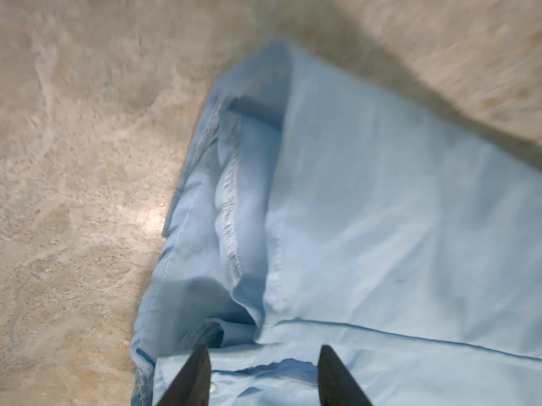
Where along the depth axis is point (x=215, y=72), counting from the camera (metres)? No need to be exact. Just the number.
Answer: 0.12
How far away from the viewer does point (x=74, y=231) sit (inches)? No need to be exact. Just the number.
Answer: 6
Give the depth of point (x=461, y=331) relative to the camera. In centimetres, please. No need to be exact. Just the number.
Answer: 16
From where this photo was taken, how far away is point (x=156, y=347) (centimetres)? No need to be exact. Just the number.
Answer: 17
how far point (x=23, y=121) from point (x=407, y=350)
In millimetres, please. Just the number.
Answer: 232
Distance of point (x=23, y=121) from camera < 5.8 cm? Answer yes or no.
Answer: no
